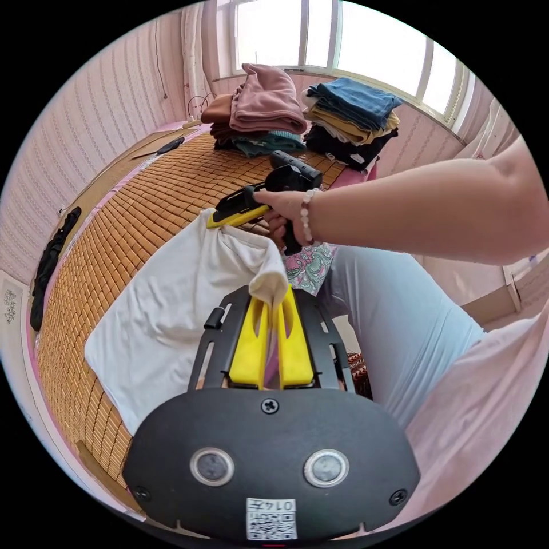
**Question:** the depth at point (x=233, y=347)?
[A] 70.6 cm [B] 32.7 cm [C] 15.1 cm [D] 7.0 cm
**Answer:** D

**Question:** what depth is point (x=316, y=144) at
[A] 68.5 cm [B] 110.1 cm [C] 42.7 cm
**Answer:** C

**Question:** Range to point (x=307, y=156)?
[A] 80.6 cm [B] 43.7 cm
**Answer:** B

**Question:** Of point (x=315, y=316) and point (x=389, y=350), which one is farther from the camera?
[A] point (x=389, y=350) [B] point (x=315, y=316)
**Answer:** A

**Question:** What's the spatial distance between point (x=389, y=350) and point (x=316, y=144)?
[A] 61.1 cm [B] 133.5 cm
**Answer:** A

